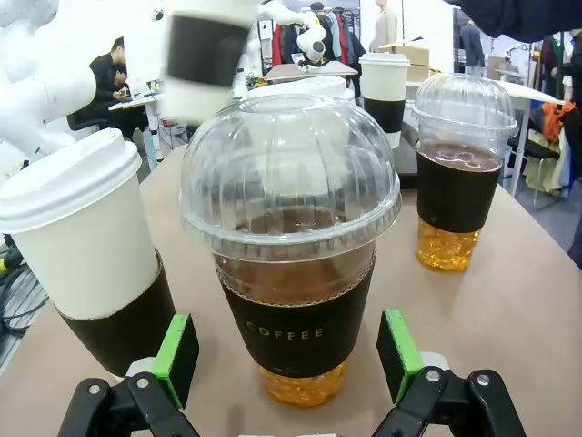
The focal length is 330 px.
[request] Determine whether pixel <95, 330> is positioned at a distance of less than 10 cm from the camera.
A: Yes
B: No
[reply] B: No
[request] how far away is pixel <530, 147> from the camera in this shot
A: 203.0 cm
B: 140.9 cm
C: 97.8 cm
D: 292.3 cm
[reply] A: 203.0 cm
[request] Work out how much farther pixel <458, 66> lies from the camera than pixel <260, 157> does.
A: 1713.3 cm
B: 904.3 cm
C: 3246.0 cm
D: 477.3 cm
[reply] D: 477.3 cm
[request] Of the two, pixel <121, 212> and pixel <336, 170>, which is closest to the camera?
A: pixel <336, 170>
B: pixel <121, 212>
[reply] A: pixel <336, 170>
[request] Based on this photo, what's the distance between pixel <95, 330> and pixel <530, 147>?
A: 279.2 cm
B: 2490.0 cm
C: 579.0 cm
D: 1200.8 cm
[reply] A: 279.2 cm
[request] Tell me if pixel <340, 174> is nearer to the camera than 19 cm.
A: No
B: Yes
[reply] B: Yes
